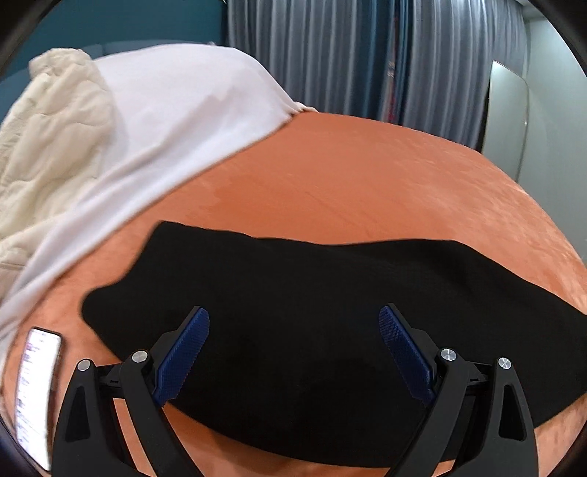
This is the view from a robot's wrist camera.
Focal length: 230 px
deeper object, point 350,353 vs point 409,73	point 409,73
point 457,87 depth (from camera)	110.0 centimeters
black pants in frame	Y
